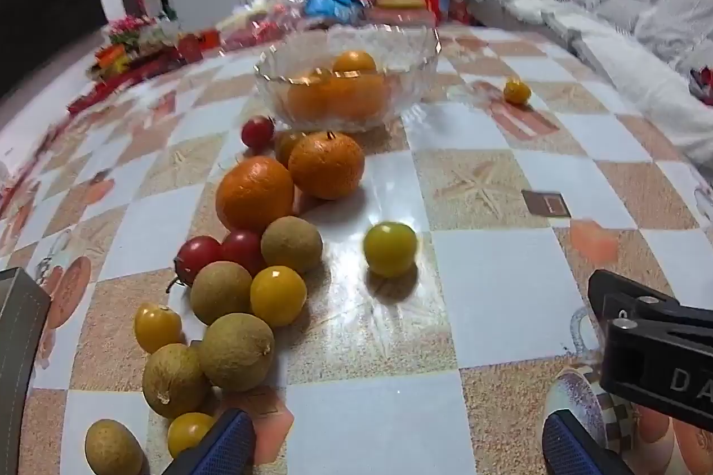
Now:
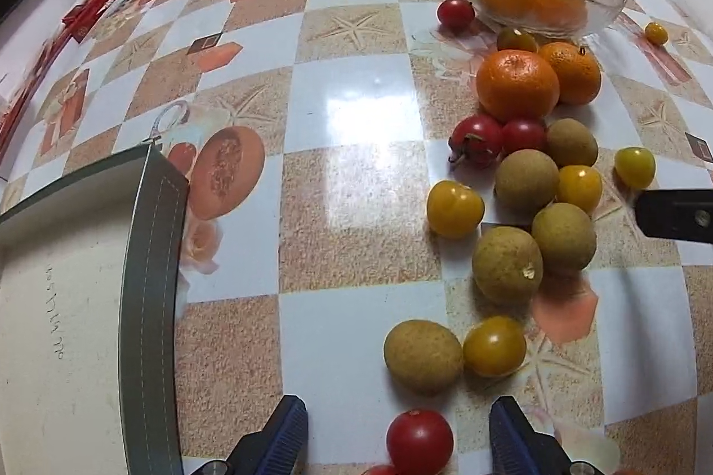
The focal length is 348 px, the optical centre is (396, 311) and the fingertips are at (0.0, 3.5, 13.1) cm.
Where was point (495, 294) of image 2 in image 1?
[157, 409]
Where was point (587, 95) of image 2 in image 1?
[343, 186]
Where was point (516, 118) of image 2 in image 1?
[236, 231]
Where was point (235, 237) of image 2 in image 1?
[59, 345]
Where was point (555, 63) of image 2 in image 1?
[291, 164]
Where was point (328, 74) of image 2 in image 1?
[146, 210]
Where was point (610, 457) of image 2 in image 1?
out of view
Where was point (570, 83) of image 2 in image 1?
[311, 178]
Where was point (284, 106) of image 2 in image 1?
[111, 241]
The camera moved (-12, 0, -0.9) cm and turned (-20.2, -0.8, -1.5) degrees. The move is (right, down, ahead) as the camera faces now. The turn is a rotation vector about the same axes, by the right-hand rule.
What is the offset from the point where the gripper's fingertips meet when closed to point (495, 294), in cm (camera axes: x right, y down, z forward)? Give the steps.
Same point in image 1: (157, 409)
Lens distortion: too large to triangulate
Depth by eye ≈ 11.4 cm
Right of the camera = (x − centre x) × depth / focal length = (495 − 396) × 11.4 / 348 = 3.2 cm
Down from the camera = (y − centre y) × depth / focal length = (294 − 311) × 11.4 / 348 = -0.6 cm
Offset = (right, down, depth) − fingertips = (3.2, -0.6, 11.4) − (0.0, 3.5, 13.1) = (3.2, -4.1, -1.7) cm
Would the fingertips close on that exact spot? no
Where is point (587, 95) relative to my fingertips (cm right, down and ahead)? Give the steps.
Same point in image 1: (343, 186)
Lens distortion: too large to triangulate
Depth by eye ≈ 13.0 cm
Right of the camera ≈ 9.5 cm
Down from the camera ≈ -10.8 cm
Offset = (right, down, depth) − fingertips = (9.5, -10.8, 13.0) − (0.0, 3.5, 13.1) = (9.5, -14.3, -0.1) cm
Would the fingertips close on that exact spot? no
